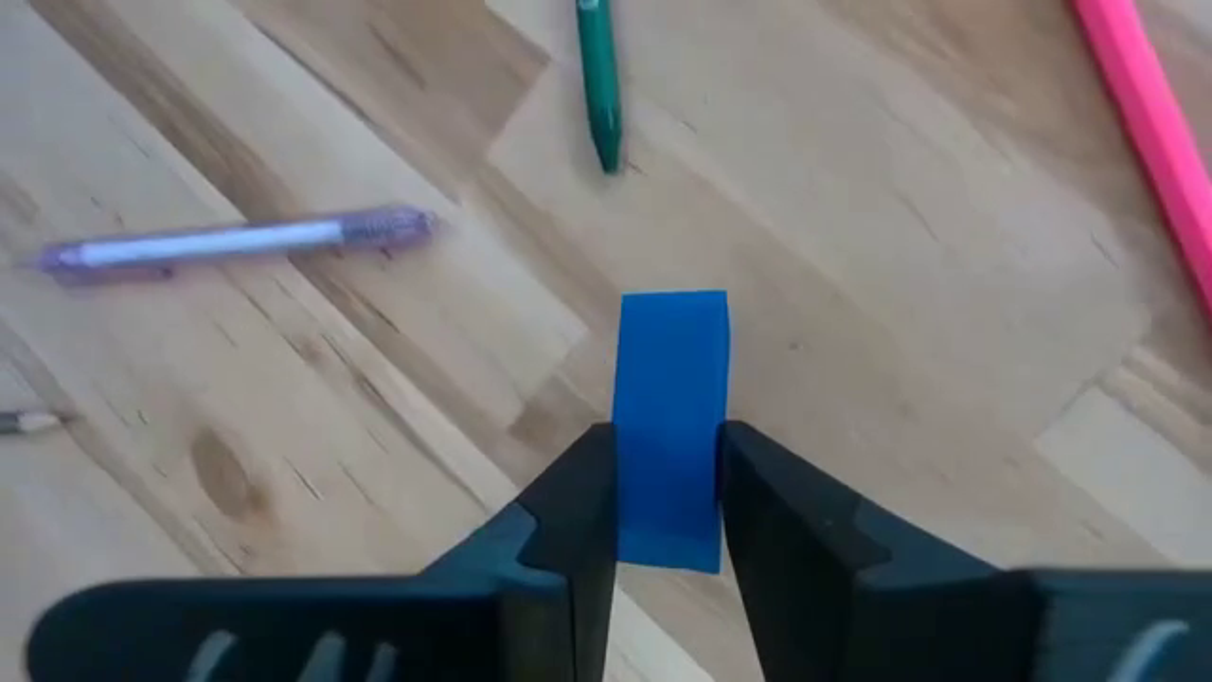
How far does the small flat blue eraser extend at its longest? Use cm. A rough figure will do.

Estimated 5 cm.

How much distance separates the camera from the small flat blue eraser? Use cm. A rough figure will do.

The depth is 11 cm.

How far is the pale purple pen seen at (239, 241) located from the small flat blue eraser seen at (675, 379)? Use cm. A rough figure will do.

My estimate is 14 cm.

